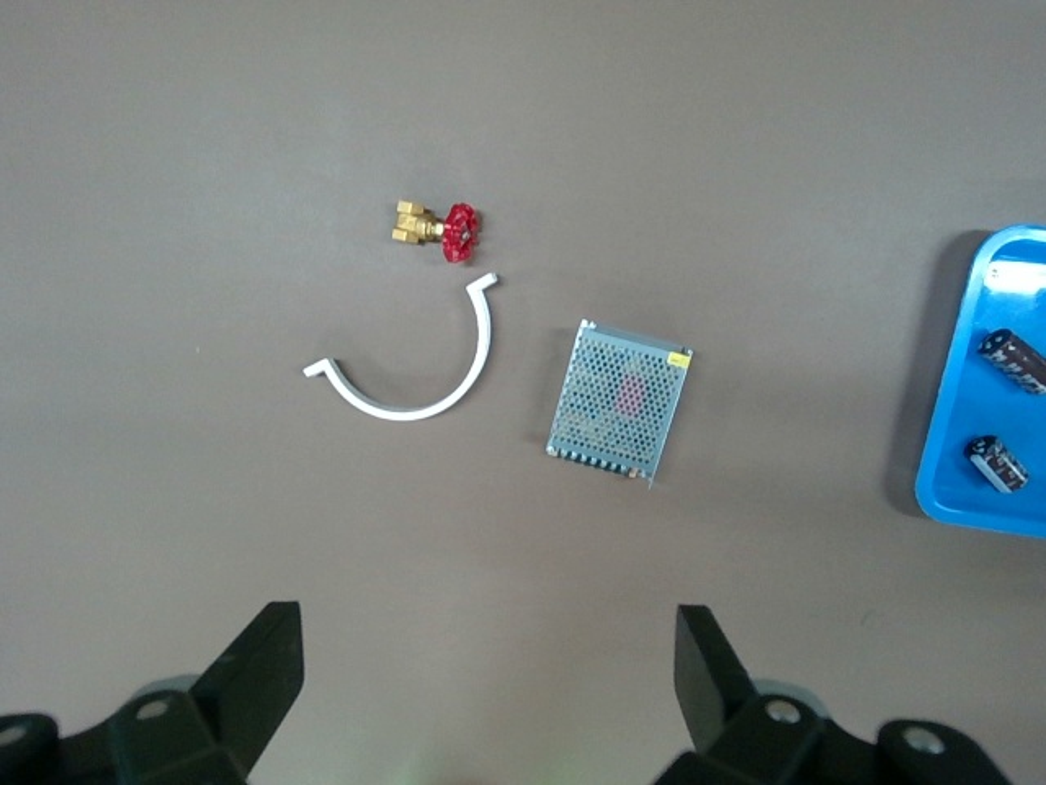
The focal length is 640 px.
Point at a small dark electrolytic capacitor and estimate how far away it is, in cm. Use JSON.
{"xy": [1001, 466], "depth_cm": 55.6}
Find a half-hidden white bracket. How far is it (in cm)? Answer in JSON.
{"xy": [329, 368], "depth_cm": 58.5}
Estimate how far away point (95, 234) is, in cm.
60.0
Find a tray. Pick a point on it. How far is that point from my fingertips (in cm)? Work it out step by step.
Where the fingertips would meet: at (488, 639), depth ~ 16.4 cm
Tray: at (983, 401), depth ~ 57.2 cm
Forward = object depth - fingertip depth = 57.2 - 16.4 = 40.8 cm
Right of the fingertips ~ 42.5 cm
Down from the fingertips ~ -6.0 cm
Total distance = sqrt(forward**2 + right**2 + down**2) = sqrt(40.8**2 + 42.5**2 + (-6.0)**2) = 59.2 cm
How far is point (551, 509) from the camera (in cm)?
61.8
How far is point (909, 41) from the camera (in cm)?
52.9
